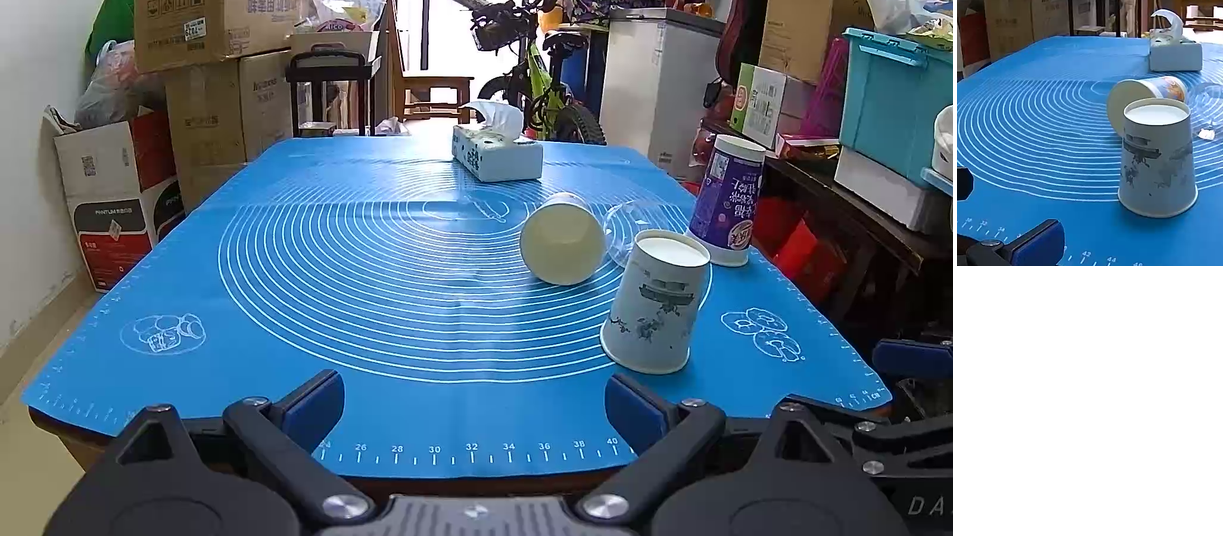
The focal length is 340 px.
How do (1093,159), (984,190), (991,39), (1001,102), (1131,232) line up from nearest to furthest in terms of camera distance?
(1131,232) → (984,190) → (1093,159) → (1001,102) → (991,39)

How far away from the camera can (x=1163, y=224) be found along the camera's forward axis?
0.26 meters

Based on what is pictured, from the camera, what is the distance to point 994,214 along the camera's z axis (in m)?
0.29

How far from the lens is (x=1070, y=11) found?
3.623ft

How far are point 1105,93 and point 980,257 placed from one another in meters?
0.45

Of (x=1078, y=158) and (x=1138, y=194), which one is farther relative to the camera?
(x=1078, y=158)

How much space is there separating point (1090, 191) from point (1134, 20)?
1661 millimetres

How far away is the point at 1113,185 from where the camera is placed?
1.024 feet

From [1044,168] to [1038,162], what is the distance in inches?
0.56

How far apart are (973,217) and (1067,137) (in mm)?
153

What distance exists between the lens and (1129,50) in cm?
72.9

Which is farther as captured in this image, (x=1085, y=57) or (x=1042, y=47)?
(x=1042, y=47)

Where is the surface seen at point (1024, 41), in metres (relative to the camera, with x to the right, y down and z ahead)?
(-0.231, -0.304, 1.148)

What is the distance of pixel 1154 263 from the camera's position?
226mm

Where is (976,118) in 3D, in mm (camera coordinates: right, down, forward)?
(-165, -21, 486)

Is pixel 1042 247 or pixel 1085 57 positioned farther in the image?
pixel 1085 57

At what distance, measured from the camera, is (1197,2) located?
2.01 metres

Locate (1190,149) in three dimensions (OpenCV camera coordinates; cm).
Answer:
(7.7, 1.3, 26.1)

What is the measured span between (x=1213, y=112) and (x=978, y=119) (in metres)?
0.32

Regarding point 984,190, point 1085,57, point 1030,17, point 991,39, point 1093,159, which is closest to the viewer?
point 984,190

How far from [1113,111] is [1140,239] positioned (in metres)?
0.17

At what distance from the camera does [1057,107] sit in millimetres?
487

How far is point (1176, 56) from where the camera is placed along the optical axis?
1.869ft
